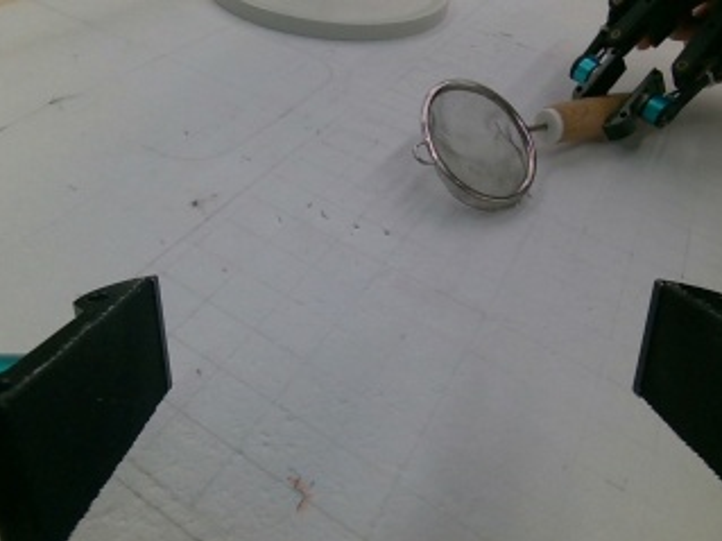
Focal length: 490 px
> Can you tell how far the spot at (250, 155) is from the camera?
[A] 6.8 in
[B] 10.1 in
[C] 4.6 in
[B] 10.1 in
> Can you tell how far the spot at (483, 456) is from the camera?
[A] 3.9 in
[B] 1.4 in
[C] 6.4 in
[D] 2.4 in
[C] 6.4 in
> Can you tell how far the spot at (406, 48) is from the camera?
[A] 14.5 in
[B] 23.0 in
[A] 14.5 in
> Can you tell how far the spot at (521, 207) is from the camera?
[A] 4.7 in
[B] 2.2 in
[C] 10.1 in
[C] 10.1 in
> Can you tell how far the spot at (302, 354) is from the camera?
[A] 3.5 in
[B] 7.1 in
[B] 7.1 in
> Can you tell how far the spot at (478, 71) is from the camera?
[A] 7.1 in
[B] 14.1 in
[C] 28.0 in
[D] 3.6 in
[B] 14.1 in
